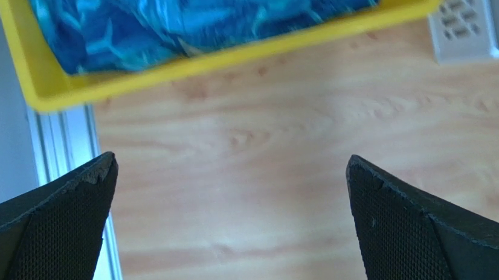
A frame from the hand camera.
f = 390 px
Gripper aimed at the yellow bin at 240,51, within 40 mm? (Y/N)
N
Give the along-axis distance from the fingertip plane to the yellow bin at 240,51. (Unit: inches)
7.0 in
